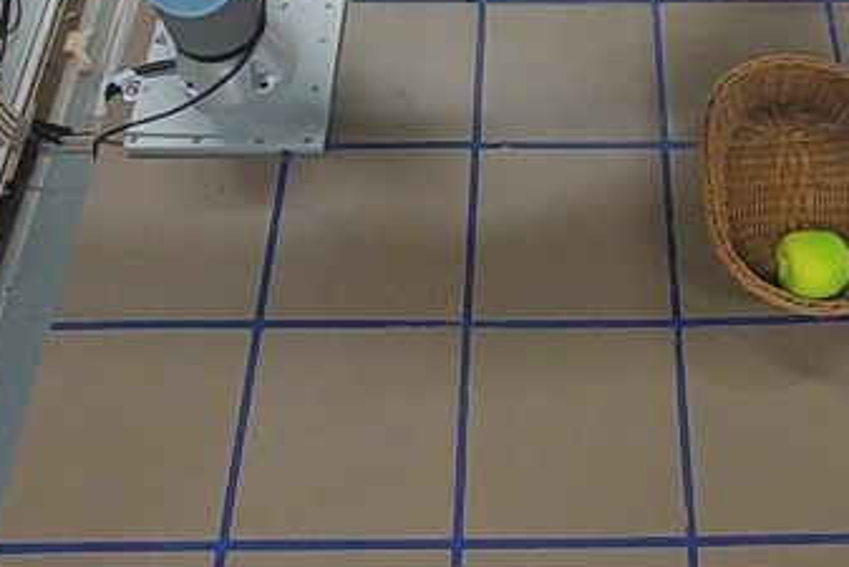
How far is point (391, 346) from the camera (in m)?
1.052
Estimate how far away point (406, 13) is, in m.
1.293
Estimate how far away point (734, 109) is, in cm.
116.7
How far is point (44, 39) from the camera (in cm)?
212.3
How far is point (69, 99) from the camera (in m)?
2.208
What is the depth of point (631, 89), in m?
1.221
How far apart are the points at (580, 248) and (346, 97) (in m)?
0.377
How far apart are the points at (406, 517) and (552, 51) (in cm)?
62.2
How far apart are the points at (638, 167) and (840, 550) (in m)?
0.488
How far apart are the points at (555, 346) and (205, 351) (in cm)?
39.6
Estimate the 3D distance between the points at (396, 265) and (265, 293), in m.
0.154
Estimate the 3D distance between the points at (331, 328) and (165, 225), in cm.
25.3
